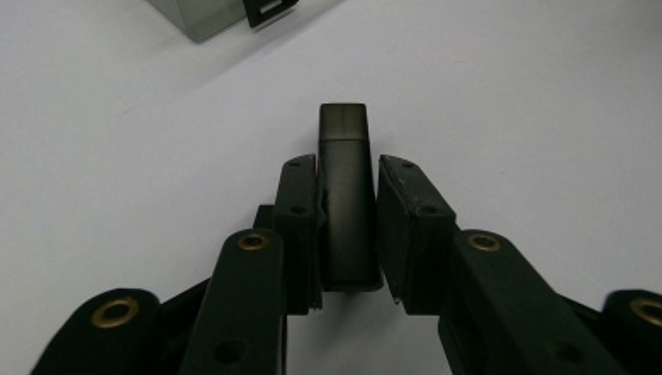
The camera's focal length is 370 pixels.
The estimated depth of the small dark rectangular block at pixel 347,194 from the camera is 10cm.
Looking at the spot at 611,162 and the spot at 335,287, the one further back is the spot at 611,162.
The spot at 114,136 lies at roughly 14cm from the camera.
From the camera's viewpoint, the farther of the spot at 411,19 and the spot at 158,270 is the spot at 411,19.
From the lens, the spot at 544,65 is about 16cm away.
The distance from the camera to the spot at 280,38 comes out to 17cm.
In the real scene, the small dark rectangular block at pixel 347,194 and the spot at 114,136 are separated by 10cm, point to point.
